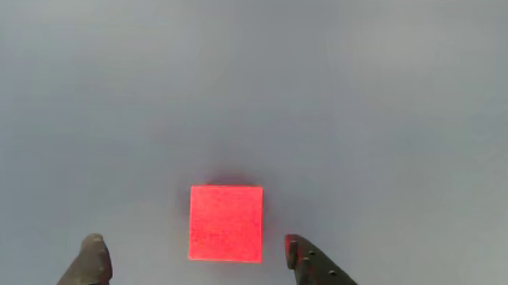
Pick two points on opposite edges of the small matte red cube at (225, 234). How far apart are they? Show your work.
Real span ≈ 3.4 cm
Opposite edges: (225, 185), (225, 261)
Span in the image = 261 − 185 = 76 px
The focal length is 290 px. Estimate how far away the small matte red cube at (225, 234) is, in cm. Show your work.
Depth = focal length × real span ÷ span in the image = 290 × 3.4 ÷ 76 = 13.0 cm
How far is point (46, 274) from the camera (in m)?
0.164
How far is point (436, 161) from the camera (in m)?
0.164
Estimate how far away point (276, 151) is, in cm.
16.8
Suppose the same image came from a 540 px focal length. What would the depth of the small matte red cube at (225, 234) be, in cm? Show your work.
Depth = focal length × real span ÷ span in the image = 540 × 3.4 ÷ 76 = 24.2 cm
